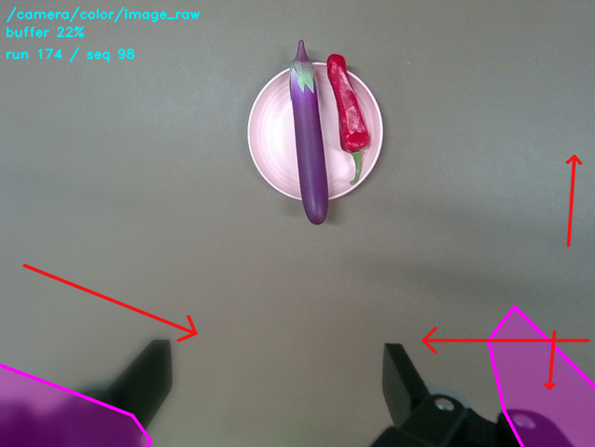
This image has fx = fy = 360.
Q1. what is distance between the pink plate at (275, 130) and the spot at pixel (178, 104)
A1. 6.3 inches

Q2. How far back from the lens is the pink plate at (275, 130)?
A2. 21.8 inches

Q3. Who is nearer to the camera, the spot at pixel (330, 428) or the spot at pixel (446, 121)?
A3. the spot at pixel (446, 121)

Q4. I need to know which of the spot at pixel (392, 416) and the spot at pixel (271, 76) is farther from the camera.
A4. the spot at pixel (271, 76)

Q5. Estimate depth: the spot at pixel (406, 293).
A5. 23.3 inches

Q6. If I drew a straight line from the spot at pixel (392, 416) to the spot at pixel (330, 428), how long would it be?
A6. 23.7 inches

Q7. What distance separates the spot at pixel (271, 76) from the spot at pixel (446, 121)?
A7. 10.7 inches

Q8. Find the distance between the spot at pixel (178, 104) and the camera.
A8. 22.2 inches

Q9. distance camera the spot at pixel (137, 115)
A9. 22.5 inches

